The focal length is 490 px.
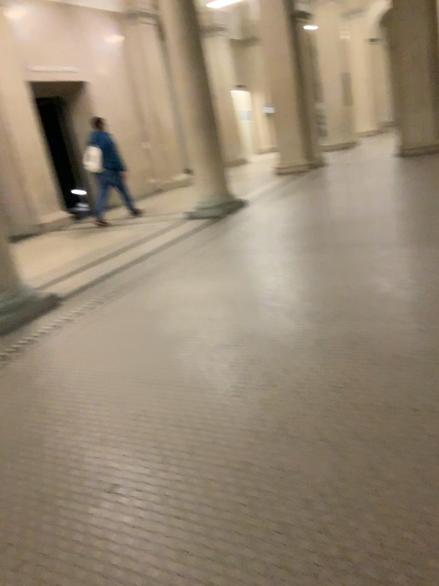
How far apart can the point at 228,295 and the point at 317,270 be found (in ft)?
2.46

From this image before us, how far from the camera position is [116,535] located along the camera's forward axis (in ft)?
5.32

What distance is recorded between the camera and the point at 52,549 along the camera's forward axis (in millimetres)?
1622

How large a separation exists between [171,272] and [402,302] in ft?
7.29

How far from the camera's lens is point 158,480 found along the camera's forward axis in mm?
1842

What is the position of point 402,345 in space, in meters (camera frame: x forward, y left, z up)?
(2.44, -0.92, -0.30)

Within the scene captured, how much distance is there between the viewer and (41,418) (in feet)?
8.03

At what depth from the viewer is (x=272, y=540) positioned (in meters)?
1.50

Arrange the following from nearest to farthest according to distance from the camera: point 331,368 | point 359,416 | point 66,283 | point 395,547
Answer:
1. point 395,547
2. point 359,416
3. point 331,368
4. point 66,283

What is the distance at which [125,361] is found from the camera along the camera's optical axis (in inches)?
114

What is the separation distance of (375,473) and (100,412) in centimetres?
133

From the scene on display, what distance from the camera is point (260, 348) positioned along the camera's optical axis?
274 cm

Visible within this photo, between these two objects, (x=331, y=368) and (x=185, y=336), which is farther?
(x=185, y=336)

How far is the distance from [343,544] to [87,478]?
102cm

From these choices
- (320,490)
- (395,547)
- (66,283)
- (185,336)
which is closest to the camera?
(395,547)

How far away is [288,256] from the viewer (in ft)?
14.2

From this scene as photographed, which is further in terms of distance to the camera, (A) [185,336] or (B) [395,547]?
(A) [185,336]

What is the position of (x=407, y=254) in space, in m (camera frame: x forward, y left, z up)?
(3.79, -1.47, 0.25)

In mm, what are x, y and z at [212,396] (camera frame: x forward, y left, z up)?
(2359, 28, -529)

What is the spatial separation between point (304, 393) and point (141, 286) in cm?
237

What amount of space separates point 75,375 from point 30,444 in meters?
0.62

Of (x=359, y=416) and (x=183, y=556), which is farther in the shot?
(x=359, y=416)

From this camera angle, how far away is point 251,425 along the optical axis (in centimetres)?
207
